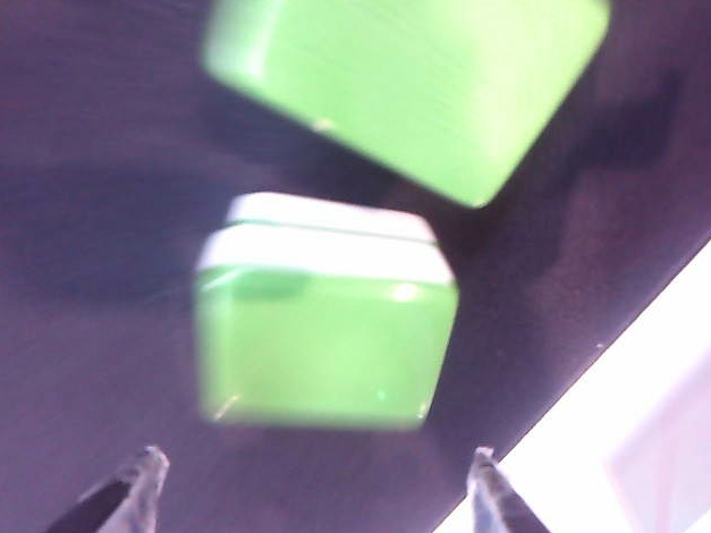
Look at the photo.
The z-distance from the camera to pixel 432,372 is 10.5 cm.
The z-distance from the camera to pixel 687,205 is 13.8 cm.
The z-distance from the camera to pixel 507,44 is 7.2 cm.
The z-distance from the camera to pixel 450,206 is 13.3 cm.
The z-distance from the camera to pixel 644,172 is 13.2 cm.
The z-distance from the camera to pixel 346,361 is 10.1 cm.
